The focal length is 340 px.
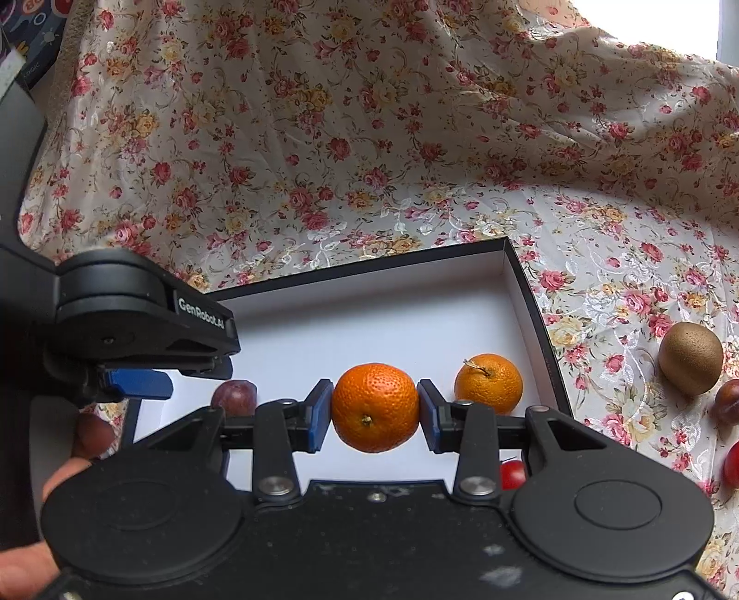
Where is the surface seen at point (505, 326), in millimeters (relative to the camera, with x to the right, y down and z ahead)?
(92, 18, 240)

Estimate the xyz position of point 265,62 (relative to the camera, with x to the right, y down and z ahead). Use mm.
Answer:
(-122, -258, 290)

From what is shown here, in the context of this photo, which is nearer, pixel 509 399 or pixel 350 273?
pixel 509 399

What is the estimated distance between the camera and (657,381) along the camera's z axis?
7.27 inches

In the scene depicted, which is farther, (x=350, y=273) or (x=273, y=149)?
(x=273, y=149)

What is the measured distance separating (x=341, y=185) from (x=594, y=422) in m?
0.335

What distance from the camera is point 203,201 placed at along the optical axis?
0.350 meters

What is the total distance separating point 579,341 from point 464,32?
0.329 m

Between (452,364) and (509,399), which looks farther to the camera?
(452,364)

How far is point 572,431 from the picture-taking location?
0.073 meters

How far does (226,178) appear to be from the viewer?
1.134ft

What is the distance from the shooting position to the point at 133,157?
0.838 ft

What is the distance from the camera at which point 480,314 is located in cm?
25.1

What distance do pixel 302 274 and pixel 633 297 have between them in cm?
27.3

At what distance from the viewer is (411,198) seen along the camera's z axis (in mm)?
370

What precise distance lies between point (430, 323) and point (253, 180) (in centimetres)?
25.4

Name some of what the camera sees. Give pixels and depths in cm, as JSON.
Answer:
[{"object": "mandarin", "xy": [375, 407], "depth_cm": 11.2}]

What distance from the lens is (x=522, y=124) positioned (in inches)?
12.31
